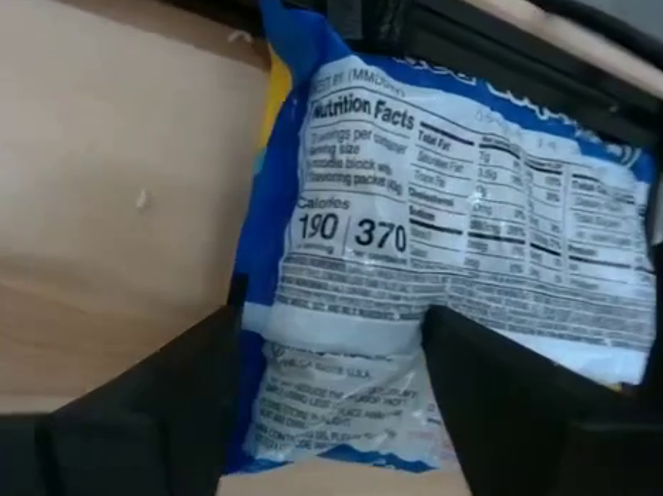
On which side, left or right, of the fingers is the blue packet at pixel (472,231)?
Right, judging by the image.
what is distance of the blue packet at pixel (472,231) to the camera
Round it.
Roughly 11 centimeters.
